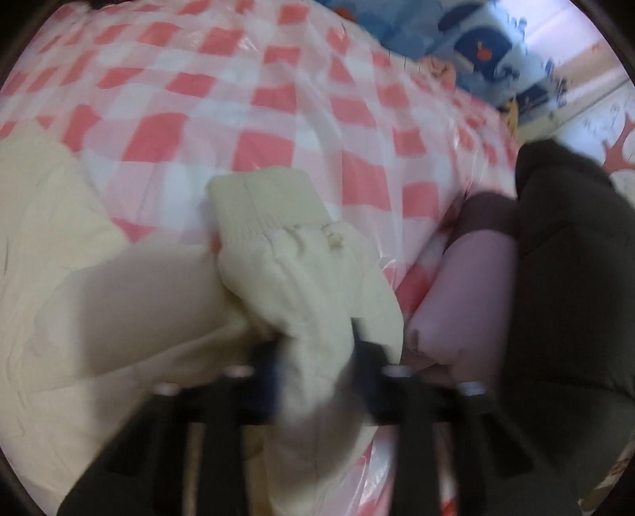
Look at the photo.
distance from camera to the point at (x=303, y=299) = 10.9 cm
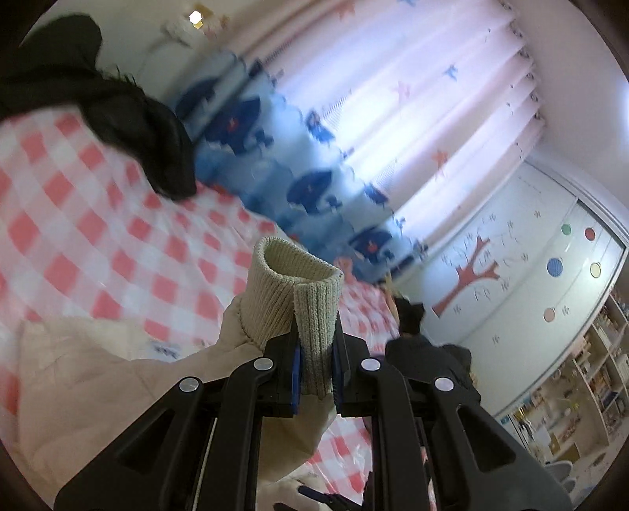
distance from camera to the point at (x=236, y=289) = 60.2 cm
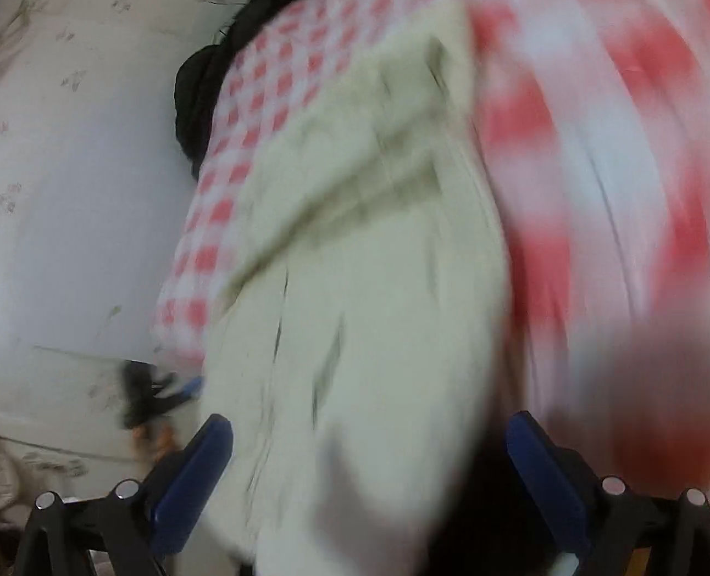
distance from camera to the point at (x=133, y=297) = 84.7 cm
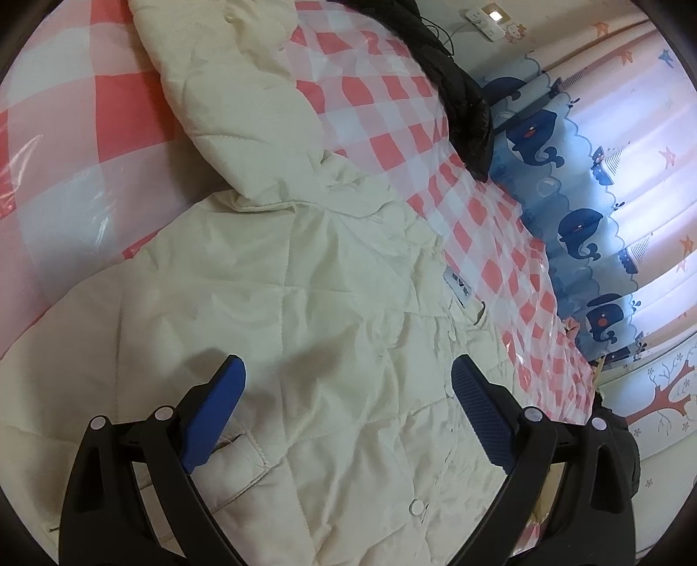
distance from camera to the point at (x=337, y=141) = 28.9 cm
